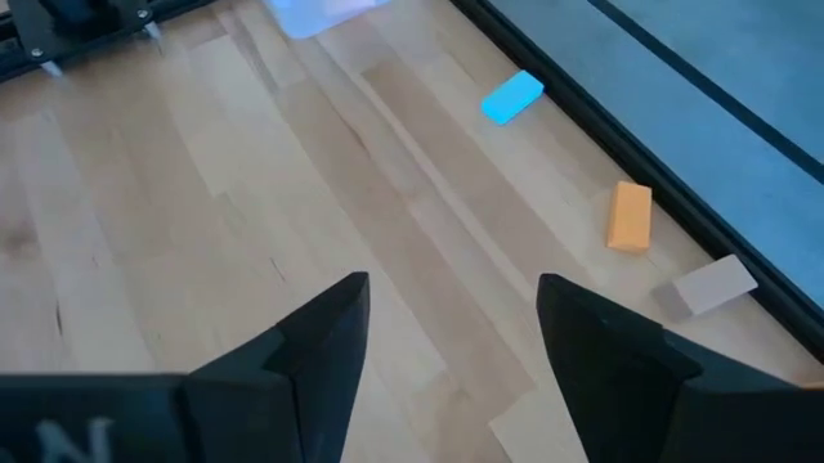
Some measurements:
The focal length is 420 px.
Pushing the pale wooden block @ (722, 281) leftward: does that bring it nearer the image centre?
yes
If this photo were printed and then turned round through a full circle, which side would the pale wooden block @ (722, 281) be on, left or right?
right
If this picture were projected onto a screen, which side would the orange block @ (631, 214) be on for the audience in front: right or left?
right
